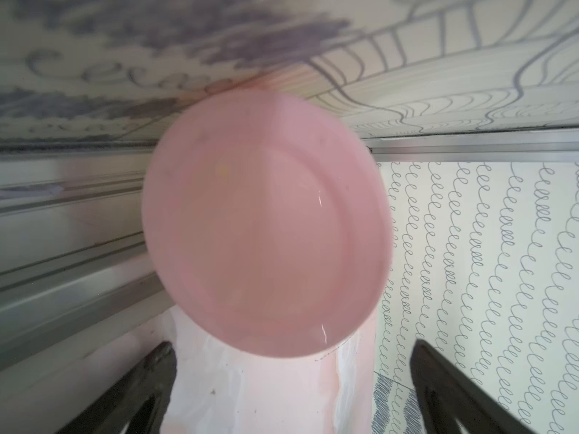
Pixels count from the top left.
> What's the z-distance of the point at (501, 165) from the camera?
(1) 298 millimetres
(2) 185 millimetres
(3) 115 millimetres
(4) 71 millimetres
1
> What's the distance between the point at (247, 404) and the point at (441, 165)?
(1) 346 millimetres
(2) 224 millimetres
1
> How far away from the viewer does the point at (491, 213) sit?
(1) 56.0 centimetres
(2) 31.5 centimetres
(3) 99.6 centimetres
2
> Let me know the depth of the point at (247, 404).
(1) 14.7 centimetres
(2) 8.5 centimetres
1
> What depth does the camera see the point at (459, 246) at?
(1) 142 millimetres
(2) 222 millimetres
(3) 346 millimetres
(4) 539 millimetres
3
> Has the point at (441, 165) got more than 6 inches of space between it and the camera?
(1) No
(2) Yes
2
